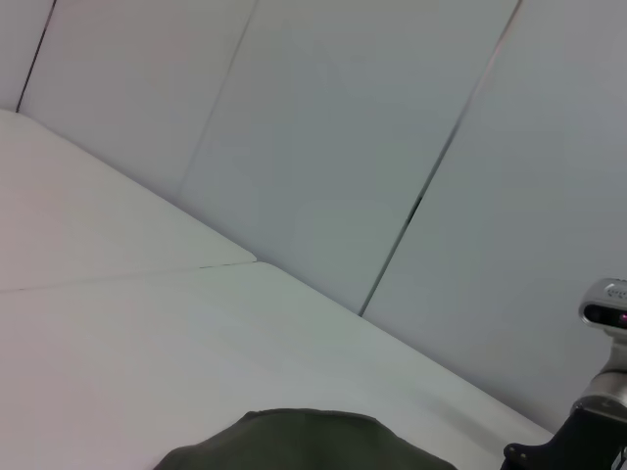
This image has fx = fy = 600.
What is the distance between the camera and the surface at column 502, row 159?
Somewhere near 79.4 centimeters.
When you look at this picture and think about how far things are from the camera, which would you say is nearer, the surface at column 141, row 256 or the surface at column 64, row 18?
The closer one is the surface at column 141, row 256.
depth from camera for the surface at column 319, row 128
I'd estimate 88.3 centimeters.
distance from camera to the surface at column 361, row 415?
Estimated at 54.9 centimeters.
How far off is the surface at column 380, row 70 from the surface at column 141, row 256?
Estimated: 41.9 centimeters.
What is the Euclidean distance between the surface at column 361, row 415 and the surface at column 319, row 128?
Approximately 46.8 centimeters.
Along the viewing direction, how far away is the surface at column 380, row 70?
It's about 84.5 centimeters away.
